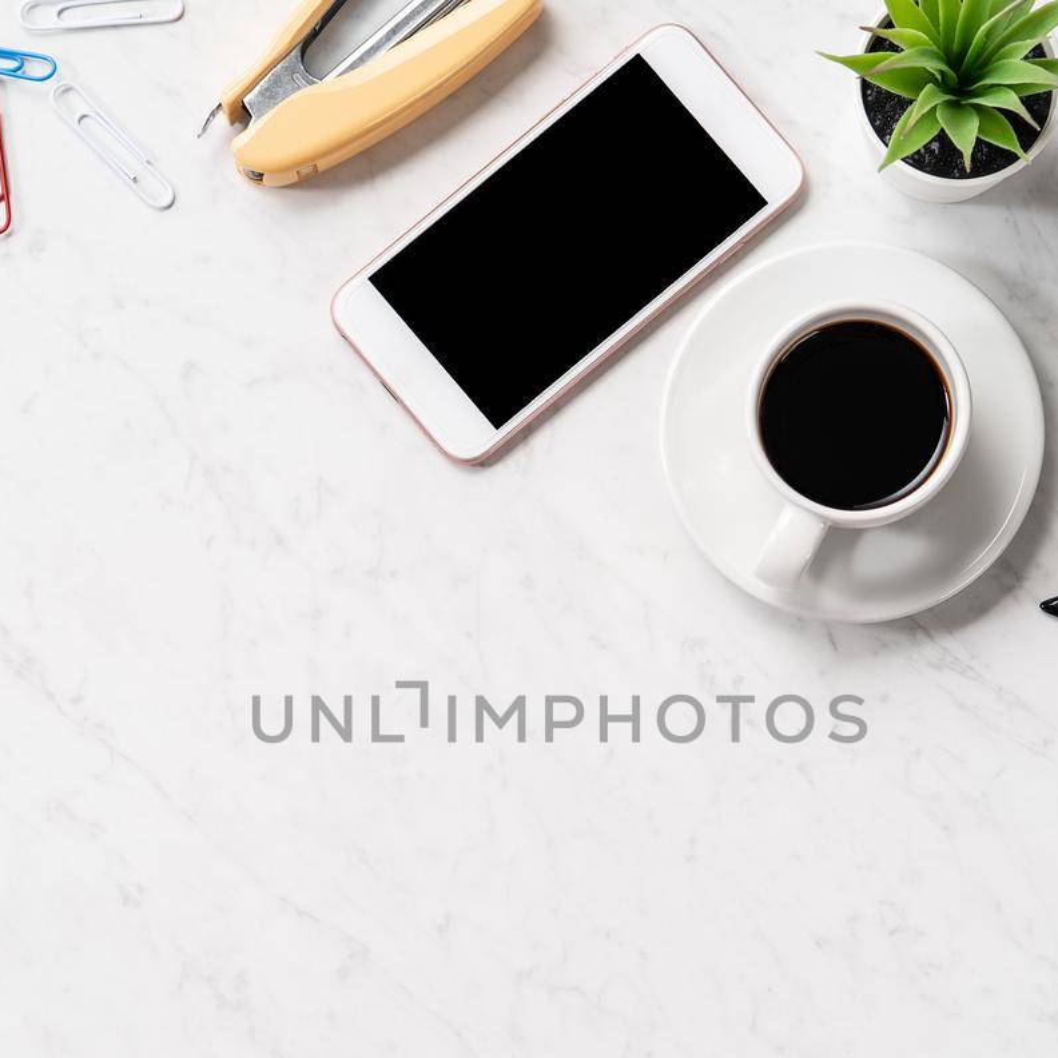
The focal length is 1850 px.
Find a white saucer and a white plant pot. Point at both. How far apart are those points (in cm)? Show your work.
White saucer: at (852, 555), depth ≈ 54.6 cm
White plant pot: at (959, 185), depth ≈ 53.7 cm
Difference in the image plane ≈ 11.0 cm
Depth difference = 54.6 − 53.7 = 0.9 cm
Total distance = √(difference in the image plane² + depth difference²) = √(11.0² + 0.9²) = 11.0 cm
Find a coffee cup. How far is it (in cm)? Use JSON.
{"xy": [854, 426], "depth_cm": 52.7}
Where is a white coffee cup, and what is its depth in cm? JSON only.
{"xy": [824, 517], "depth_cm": 50.9}
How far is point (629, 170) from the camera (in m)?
0.56
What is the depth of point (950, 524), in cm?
54.6
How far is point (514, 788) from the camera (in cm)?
57.7
